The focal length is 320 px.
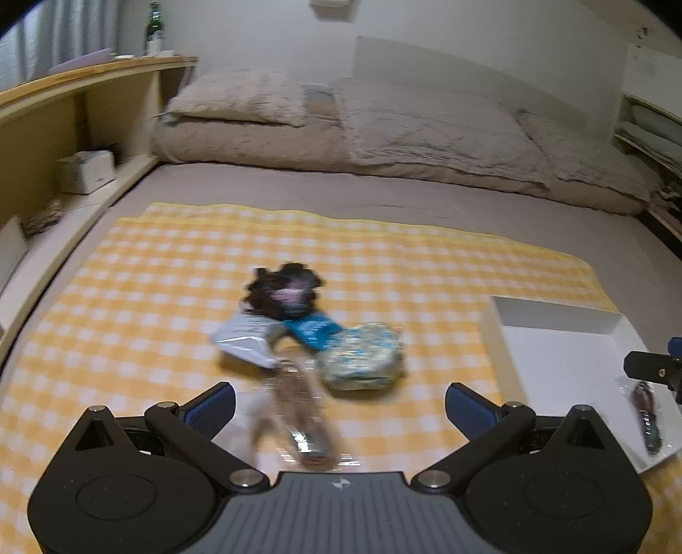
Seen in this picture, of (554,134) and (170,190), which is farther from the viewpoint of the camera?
(554,134)

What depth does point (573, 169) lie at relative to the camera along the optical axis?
33.09 inches

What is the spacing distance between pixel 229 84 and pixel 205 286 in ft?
2.07

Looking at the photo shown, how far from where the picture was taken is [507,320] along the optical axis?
0.40 meters

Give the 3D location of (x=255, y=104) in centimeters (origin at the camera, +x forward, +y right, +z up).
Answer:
(67.4, -22.0, 53.3)

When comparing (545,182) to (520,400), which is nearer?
(520,400)

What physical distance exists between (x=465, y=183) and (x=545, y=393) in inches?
27.35

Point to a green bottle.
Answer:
[154, 30]

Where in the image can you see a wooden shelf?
(85,111)

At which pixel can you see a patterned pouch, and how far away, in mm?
(362, 356), 307 mm

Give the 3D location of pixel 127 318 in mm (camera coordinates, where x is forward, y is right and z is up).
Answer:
(324, -261, -10)

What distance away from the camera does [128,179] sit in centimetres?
56.0

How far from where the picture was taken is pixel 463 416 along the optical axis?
0.381 feet

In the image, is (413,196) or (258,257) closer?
(258,257)

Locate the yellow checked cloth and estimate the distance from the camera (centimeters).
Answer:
(170, 264), 41.1 centimeters

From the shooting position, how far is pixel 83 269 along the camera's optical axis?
1.196ft

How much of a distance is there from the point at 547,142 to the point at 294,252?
1.09m

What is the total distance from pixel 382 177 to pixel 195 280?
58.3cm

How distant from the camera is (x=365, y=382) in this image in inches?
11.75

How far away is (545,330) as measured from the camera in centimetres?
41.3

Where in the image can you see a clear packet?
(298,409)

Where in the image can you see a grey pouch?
(245, 338)

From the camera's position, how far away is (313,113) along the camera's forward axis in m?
0.78
